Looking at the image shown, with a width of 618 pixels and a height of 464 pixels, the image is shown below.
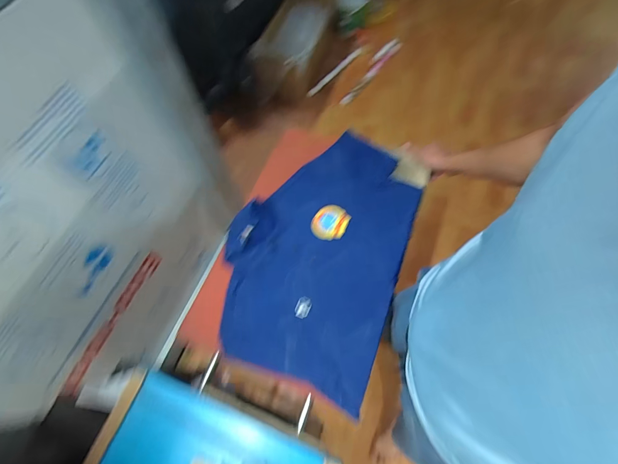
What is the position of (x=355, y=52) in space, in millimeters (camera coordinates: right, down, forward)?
(275, -1068, 1916)

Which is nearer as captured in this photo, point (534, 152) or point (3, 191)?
point (534, 152)

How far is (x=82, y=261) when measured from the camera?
2.572 ft

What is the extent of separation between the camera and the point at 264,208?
30.12 inches

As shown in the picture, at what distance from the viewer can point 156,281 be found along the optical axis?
119.5 centimetres

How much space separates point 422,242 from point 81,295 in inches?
54.24

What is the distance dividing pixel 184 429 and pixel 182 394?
5.7 cm

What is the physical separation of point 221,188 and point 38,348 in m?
0.687

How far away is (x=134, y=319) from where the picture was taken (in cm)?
118.6

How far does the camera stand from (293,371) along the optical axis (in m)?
0.631

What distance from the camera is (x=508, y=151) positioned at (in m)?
0.535

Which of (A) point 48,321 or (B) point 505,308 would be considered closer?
(B) point 505,308

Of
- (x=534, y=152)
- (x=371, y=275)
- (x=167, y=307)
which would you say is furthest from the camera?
(x=167, y=307)

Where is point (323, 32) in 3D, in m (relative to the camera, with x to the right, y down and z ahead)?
(0.076, -1.028, 1.660)

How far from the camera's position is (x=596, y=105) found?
252 mm

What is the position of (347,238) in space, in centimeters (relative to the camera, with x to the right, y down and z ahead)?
(8.7, 1.6, 73.7)

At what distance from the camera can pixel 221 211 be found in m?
1.248

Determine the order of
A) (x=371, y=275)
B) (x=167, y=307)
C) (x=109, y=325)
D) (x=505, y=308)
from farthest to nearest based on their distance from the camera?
(x=167, y=307) > (x=109, y=325) > (x=371, y=275) > (x=505, y=308)

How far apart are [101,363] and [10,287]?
20.98 inches

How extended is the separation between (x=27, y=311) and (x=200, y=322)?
46.1 centimetres

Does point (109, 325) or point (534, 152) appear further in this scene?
point (109, 325)

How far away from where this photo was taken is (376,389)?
4.094ft

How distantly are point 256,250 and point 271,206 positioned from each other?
0.110m
